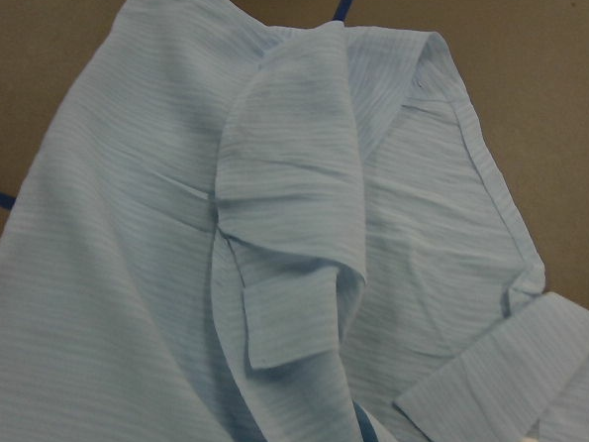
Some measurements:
Depth estimate for pixel <512, 440>, please. Reply in plain English.
Answer: 0.249 m or so.
Estimate the camera's range to pixel <305, 155>. Reply in plain English.
Answer: Roughly 0.323 m from the viewpoint.
Camera-to-pixel <239, 411> range? Reply in plain English.
Answer: 0.261 m or so.
Is it more than 0.1 m from the camera to pixel <284, 336>?
Answer: Yes
